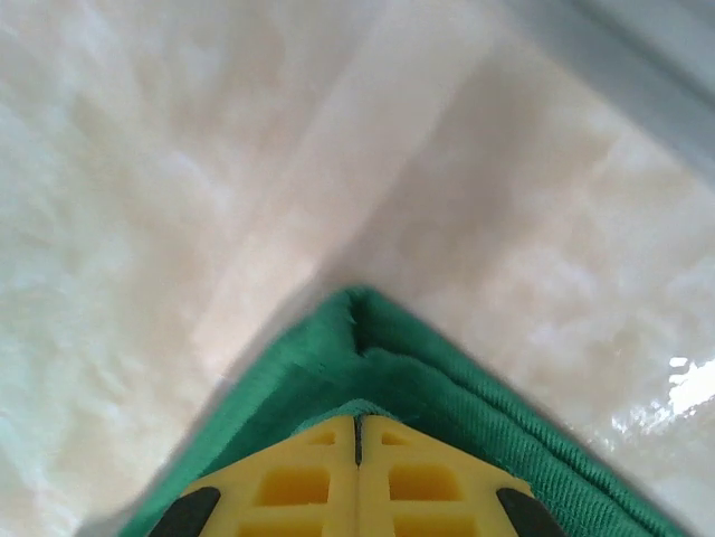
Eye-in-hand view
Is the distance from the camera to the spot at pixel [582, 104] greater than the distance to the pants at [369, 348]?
no
